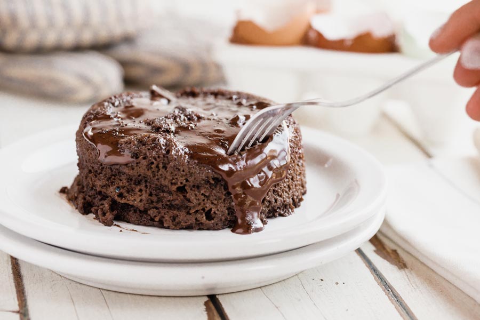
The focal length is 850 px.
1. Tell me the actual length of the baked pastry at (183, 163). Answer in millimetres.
94
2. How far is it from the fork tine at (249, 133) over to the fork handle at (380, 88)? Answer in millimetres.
57
